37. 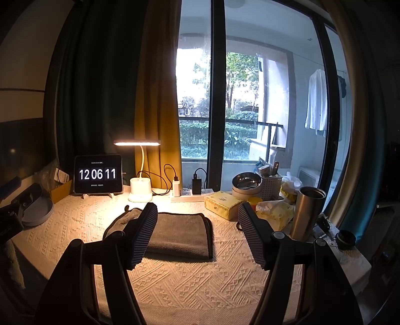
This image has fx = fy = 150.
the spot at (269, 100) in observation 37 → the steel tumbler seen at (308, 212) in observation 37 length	219cm.
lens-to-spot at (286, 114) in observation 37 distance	202cm.
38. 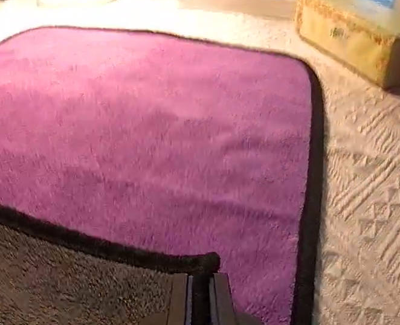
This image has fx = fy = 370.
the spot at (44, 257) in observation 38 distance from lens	14cm.
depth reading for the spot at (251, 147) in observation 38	21cm.
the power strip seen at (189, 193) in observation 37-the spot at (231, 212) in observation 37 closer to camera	The spot at (231, 212) in observation 37.
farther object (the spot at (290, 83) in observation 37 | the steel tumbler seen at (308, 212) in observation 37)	The spot at (290, 83) in observation 37.
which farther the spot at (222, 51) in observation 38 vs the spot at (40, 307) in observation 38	The spot at (222, 51) in observation 38.
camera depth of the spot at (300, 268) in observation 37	25cm.
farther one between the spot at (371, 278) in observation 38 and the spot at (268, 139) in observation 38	The spot at (268, 139) in observation 38.
